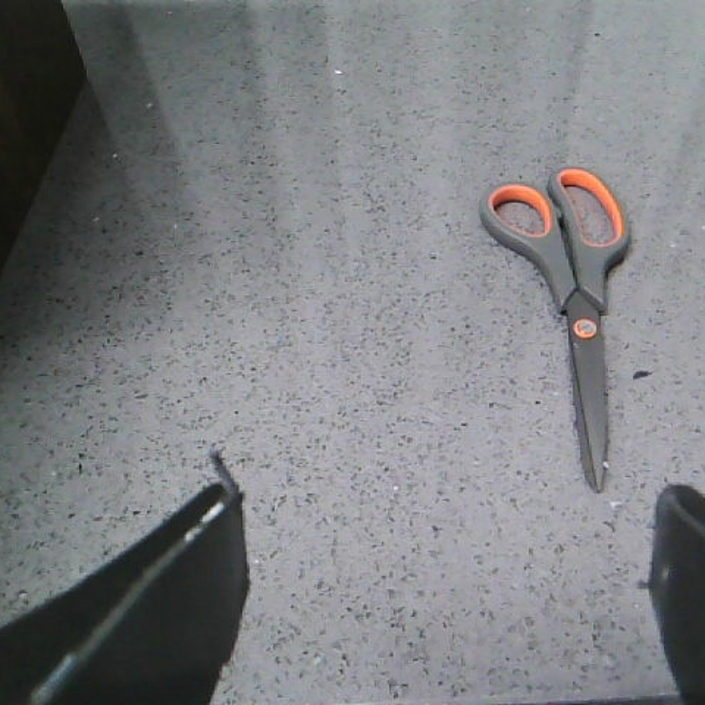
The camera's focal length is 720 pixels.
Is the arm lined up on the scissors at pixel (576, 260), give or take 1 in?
no
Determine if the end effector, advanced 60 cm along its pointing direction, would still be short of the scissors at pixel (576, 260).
no
